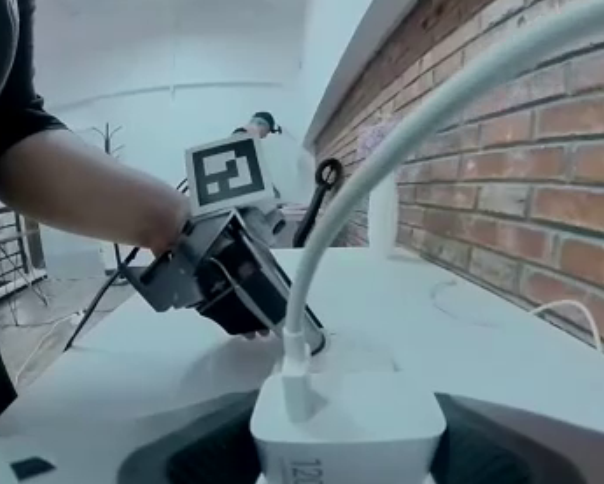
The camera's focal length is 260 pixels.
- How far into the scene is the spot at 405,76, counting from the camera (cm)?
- 70.7 centimeters
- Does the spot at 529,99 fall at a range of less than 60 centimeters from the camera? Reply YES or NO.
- YES
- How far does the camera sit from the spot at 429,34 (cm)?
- 54.7 centimeters
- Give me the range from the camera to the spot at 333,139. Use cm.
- 179.7 centimeters
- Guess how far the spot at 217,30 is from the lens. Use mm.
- 2519 millimeters
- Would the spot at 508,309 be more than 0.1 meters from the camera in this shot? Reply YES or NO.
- YES
